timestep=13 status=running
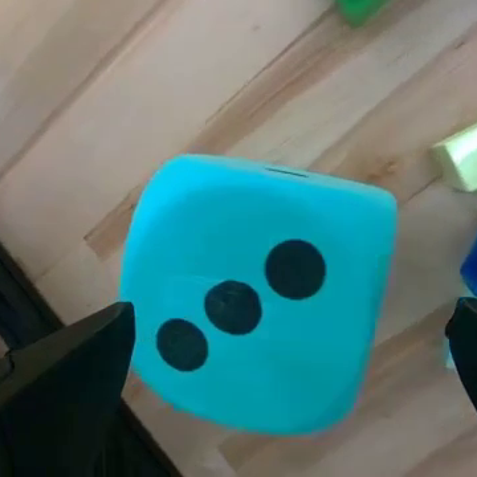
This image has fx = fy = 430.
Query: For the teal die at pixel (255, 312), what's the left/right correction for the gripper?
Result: 9 mm left
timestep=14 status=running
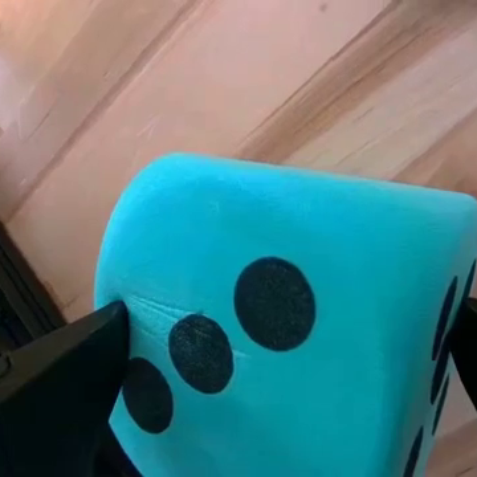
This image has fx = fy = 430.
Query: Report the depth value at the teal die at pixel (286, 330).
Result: 78 mm
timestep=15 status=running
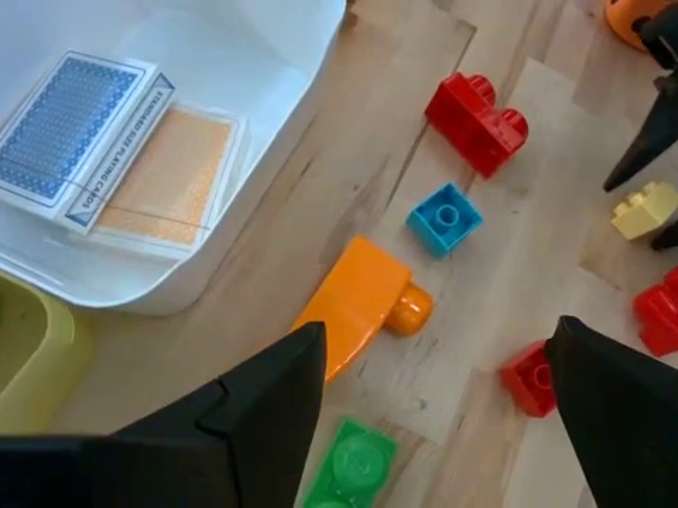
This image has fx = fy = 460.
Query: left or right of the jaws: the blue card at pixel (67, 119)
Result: left
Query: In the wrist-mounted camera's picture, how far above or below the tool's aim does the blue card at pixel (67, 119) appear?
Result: 44 mm up
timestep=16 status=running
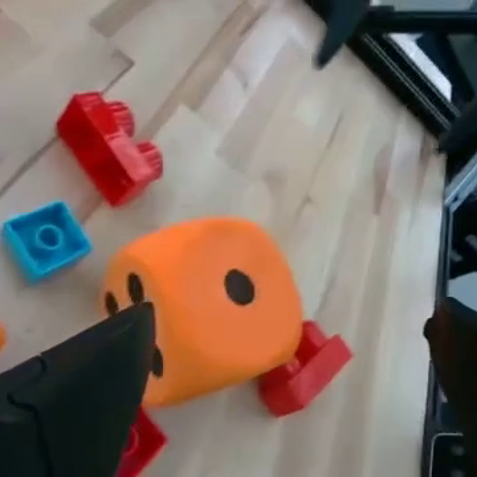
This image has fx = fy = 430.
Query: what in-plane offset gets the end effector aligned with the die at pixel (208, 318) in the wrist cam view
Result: 29 mm left, 40 mm down
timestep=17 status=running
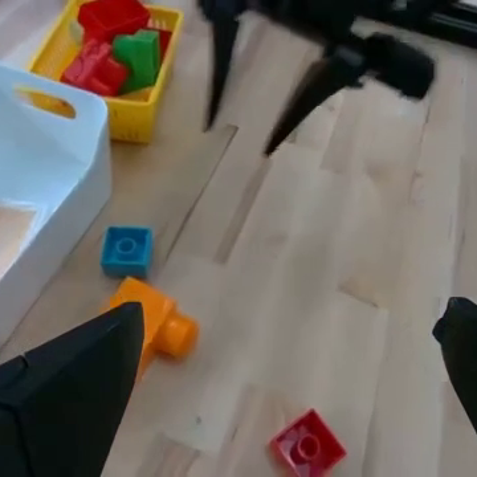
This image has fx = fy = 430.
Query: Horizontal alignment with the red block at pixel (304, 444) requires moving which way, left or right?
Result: right
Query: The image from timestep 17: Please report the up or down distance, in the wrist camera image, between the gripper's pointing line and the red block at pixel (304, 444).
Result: 146 mm down
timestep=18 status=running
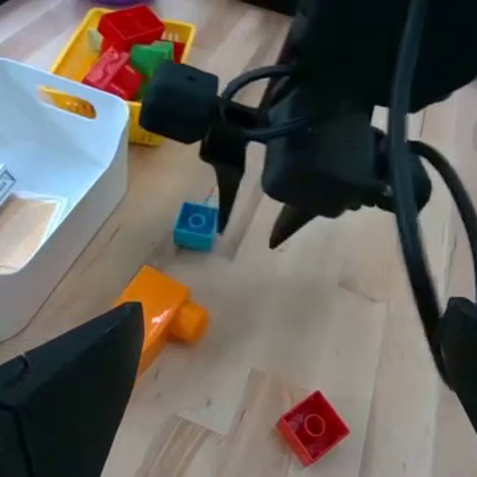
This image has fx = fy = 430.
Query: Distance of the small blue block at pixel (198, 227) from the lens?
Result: 346 mm
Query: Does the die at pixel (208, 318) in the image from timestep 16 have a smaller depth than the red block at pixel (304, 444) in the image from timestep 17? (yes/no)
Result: yes
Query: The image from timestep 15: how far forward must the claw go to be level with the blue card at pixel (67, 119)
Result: 137 mm
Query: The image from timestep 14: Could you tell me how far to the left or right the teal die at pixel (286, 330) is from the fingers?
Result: 4 mm left
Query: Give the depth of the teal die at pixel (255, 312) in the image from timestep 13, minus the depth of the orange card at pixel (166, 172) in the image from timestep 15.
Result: -117 mm
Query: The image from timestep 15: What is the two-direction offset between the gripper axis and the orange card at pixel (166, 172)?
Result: 133 mm left, 16 mm up
